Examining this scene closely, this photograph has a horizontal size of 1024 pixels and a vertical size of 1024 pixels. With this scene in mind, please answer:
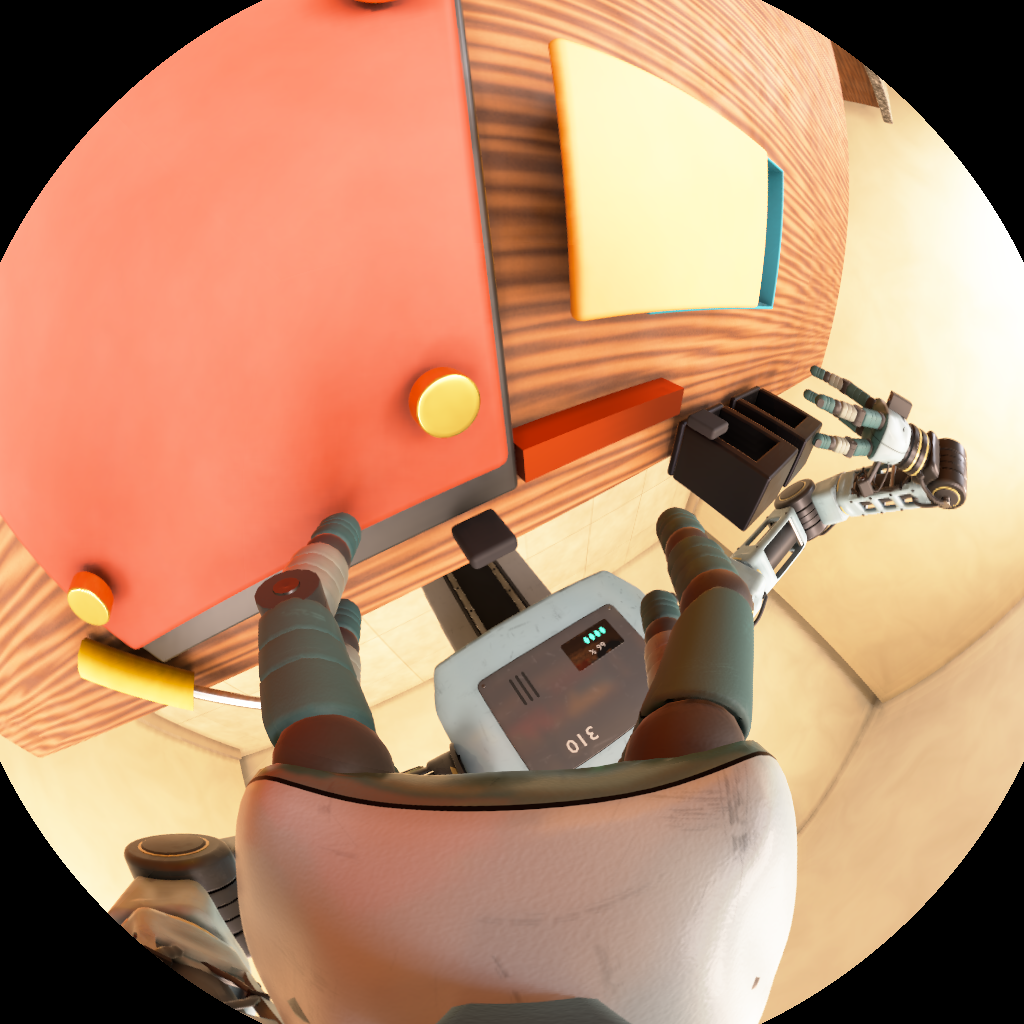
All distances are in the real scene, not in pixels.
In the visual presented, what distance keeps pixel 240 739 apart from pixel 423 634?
1688 millimetres

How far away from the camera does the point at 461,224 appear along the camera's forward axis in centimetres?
8.5

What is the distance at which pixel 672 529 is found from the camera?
10.6cm

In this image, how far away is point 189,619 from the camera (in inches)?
4.29

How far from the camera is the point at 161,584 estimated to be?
0.091 m

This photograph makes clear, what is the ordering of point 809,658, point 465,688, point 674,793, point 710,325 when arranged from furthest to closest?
point 809,658 > point 465,688 > point 710,325 > point 674,793

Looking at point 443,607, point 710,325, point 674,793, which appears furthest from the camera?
point 443,607

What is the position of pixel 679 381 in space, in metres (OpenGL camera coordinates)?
(0.138, 0.108, -0.246)

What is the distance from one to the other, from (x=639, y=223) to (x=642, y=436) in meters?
0.185

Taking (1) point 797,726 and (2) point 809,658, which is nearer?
(1) point 797,726

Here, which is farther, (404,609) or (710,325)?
(404,609)

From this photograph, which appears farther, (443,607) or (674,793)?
(443,607)

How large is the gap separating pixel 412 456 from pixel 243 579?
0.095 meters

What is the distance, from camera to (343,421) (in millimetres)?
108

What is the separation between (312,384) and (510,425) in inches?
3.87

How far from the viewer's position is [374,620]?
4.931 ft

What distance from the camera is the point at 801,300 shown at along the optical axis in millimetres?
291

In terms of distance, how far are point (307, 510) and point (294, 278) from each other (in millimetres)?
86

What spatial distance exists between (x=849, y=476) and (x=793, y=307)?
27.1 centimetres

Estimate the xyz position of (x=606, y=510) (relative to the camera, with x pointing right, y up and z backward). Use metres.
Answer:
(0.568, 0.009, -2.013)

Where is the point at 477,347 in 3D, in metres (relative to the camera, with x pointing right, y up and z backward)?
(-0.013, 0.062, -0.118)

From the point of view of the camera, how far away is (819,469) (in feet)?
4.980

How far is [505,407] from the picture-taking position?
0.159m
